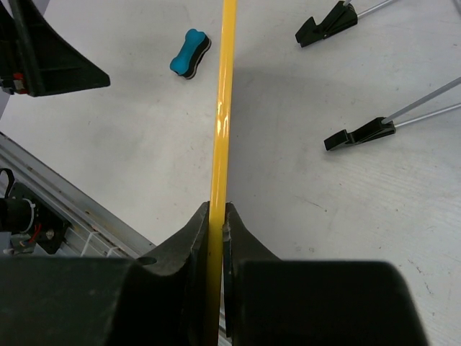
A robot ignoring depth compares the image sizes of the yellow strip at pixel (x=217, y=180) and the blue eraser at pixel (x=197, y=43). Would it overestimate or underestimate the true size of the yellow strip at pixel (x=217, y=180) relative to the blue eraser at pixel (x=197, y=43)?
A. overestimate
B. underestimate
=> A.
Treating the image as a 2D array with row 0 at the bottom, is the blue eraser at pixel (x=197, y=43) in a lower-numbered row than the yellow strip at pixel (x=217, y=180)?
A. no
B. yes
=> A.
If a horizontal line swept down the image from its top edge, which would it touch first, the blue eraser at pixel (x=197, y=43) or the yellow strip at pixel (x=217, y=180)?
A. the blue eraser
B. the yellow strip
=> A.
